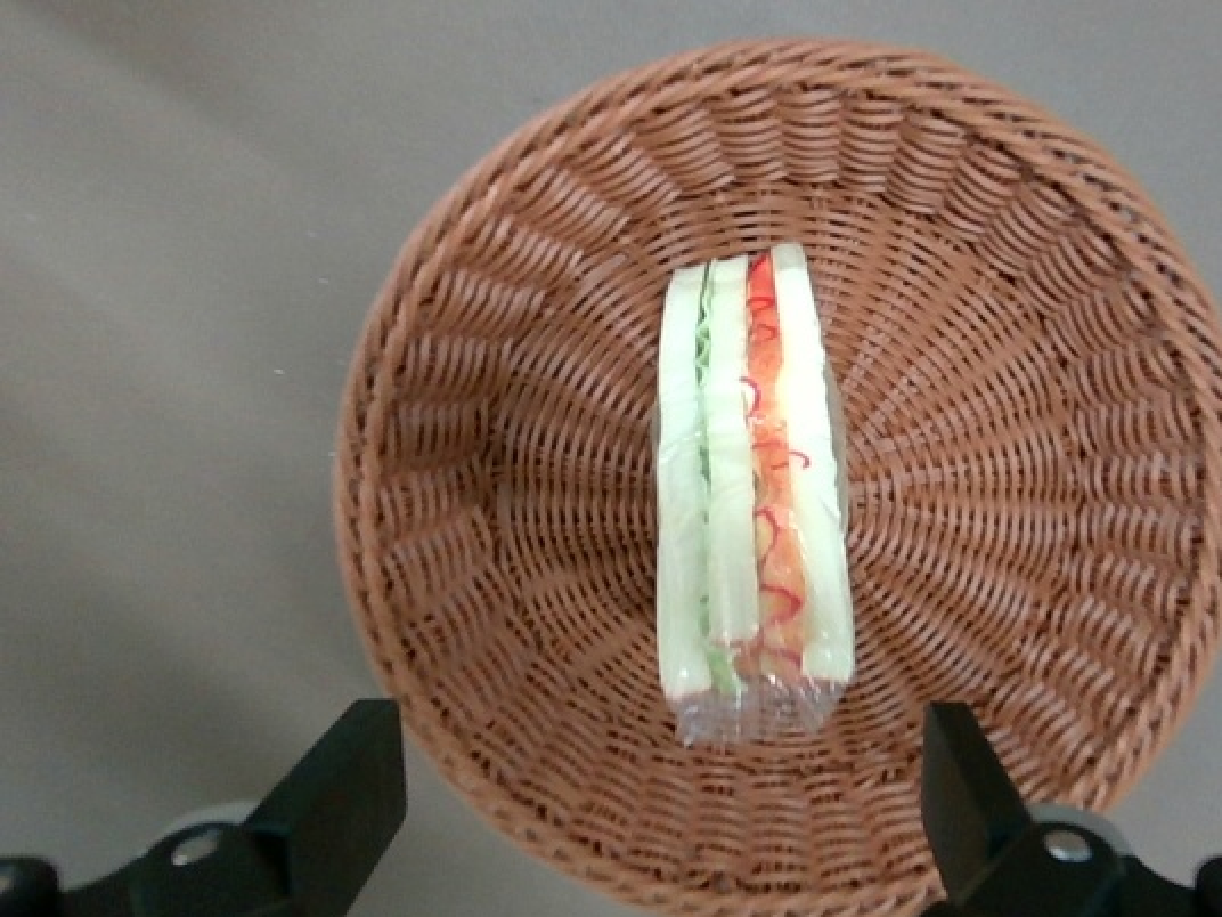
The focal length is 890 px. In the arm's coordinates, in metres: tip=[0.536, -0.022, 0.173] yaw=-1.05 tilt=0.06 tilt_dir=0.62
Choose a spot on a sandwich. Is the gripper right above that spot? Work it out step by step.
Sandwich: pixel (753, 489)
Going straight down, the gripper lands at: (685, 624)
Gap right in the image: about 0.017 m
Gap up in the image: about 0.029 m
Image right, in the arm's axes = (cos(yaw), sin(yaw)) = (cos(-1.05), sin(-1.05)) = (0.498, -0.867)
Image up, in the arm's axes = (-sin(yaw), cos(yaw)) = (0.867, 0.498)
Move = gap right * image right + gap up * image up = 0.017 * (0.498, -0.867) + 0.029 * (0.867, 0.498) = (0.034, 0.000) m
Target = tip + move = (0.536, -0.022) + (0.034, 0.000) = (0.570, -0.022) m
Length of the move = sqrt(0.034^2 + 0.000^2) = 0.034 m
Lined up (within 0.02 m)? 0.034 >= 0.02, so no
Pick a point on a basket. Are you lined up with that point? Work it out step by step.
Basket: pixel (1052, 560)
Going straight down, the gripper lands at: (685, 624)
Gap right in the image: about 0.129 m
Gap up in the image: about -0.014 m (measured in the arm's xy plane; from this camera angle, the point appears above the landing spot)
Image right, in the arm's axes = (cos(yaw), sin(yaw)) = (cos(-1.05), sin(-1.05)) = (0.498, -0.867)
Image up, in the arm's axes = (-sin(yaw), cos(yaw)) = (0.867, 0.498)
Move = gap right * image right + gap up * image up = 0.129 * (0.498, -0.867) + (-0.014) * (0.867, 0.498) = (0.052, -0.119) m
Target = tip + move = (0.536, -0.022) + (0.052, -0.119) = (0.588, -0.141) m
Length of the move = sqrt(0.052^2 + (-0.119)^2) = 0.130 m
Lined up (within 0.02 m)? 0.130 >= 0.02, so no
